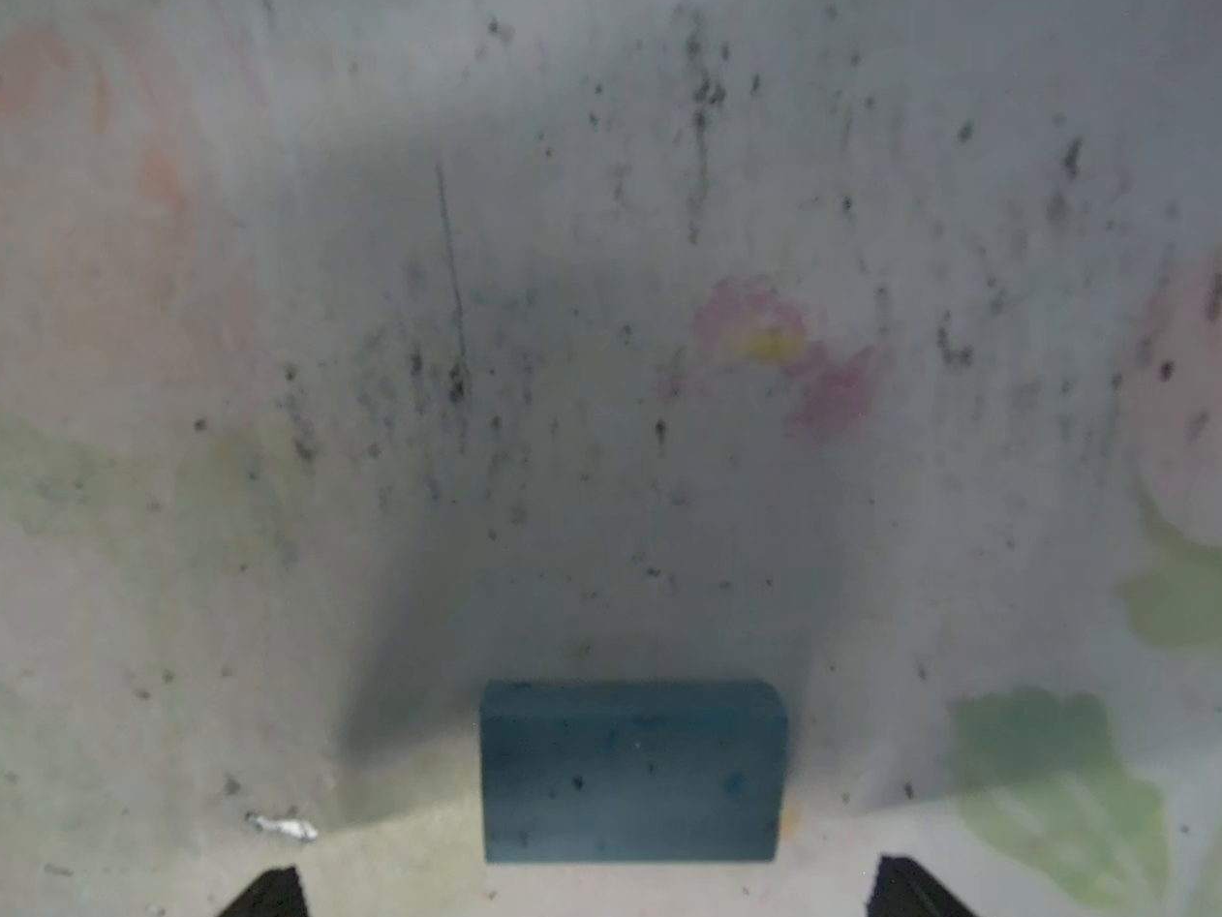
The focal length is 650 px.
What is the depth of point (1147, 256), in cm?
8.7
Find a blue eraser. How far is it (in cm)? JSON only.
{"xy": [618, 770], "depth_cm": 9.7}
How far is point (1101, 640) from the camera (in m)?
0.100
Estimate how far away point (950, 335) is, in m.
0.089
